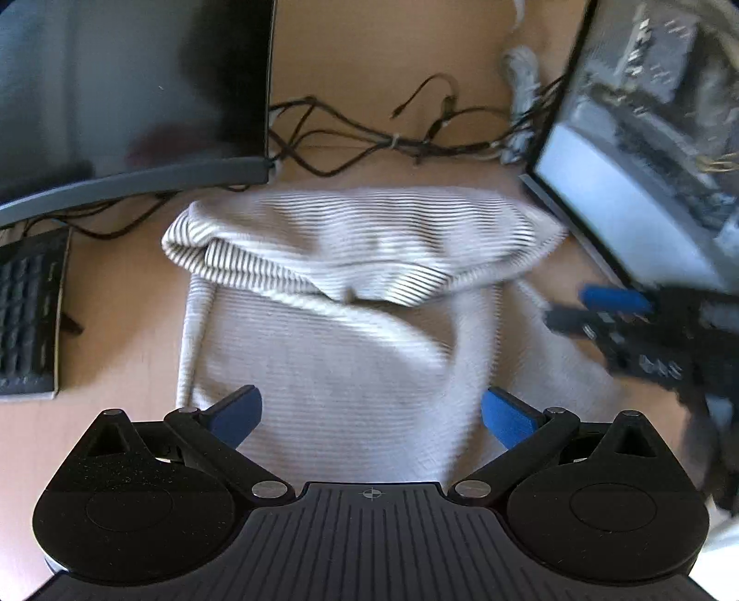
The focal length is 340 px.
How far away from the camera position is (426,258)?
0.234 metres

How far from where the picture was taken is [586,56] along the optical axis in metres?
0.282

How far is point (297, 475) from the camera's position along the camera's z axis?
15.8 centimetres

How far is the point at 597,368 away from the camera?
234 millimetres

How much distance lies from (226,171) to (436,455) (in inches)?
7.77

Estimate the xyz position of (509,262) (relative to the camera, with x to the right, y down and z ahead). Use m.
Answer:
(0.109, -0.033, 0.255)

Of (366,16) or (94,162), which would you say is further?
(366,16)

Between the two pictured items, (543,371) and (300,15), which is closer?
(543,371)

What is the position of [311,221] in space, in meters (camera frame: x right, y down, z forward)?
(-0.039, -0.055, 0.222)

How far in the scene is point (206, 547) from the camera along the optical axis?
4.1 cm

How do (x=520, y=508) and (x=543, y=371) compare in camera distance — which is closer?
(x=520, y=508)

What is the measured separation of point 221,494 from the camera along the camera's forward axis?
0.182 feet

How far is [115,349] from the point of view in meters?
0.187

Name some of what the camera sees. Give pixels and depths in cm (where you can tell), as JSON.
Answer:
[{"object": "desk", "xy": [125, 296], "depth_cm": 21.8}, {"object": "black keyboard", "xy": [28, 319]}, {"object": "thick roll", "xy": [360, 236], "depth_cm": 22.4}, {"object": "dark curved monitor", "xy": [130, 93], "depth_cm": 12.2}]

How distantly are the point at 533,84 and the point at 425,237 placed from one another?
35.5cm

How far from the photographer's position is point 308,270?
219mm

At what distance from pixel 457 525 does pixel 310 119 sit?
382mm

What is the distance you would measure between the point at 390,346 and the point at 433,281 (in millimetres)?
56
